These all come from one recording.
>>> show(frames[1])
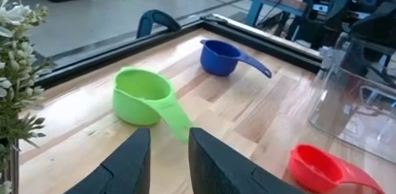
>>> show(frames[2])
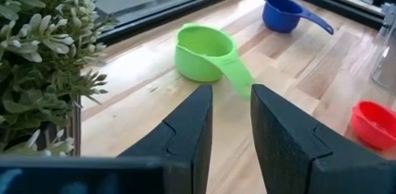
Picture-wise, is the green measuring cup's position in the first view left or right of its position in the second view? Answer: Left
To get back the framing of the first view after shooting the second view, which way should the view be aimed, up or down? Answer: Up
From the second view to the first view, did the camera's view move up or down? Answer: Up
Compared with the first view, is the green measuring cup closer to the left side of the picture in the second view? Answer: No
